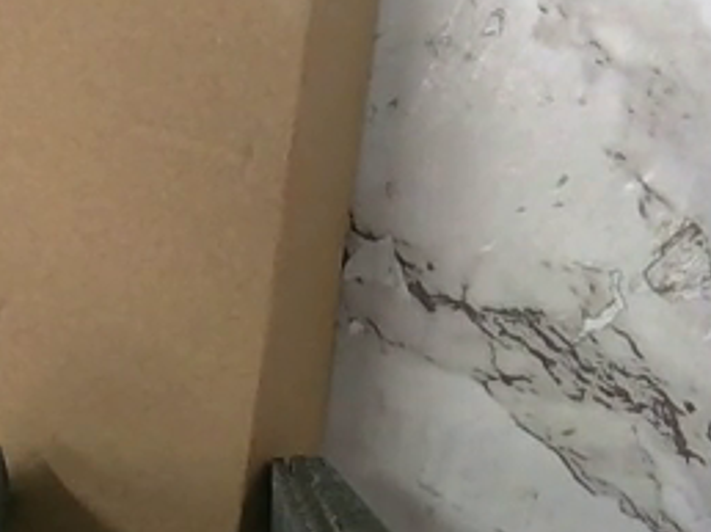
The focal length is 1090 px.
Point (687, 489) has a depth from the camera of 156 mm.
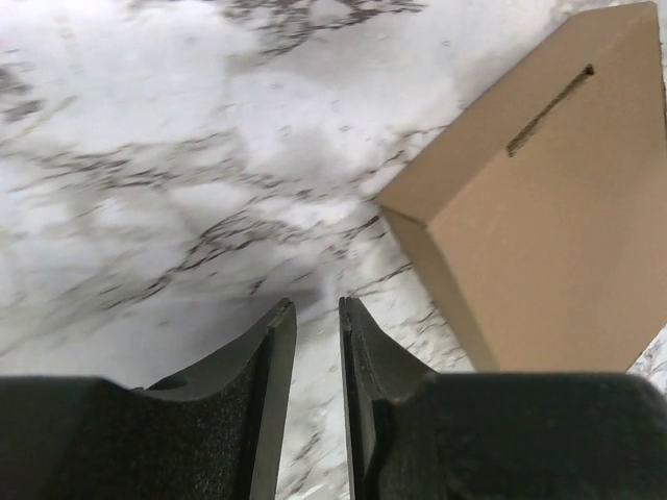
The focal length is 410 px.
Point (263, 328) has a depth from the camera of 108 mm.
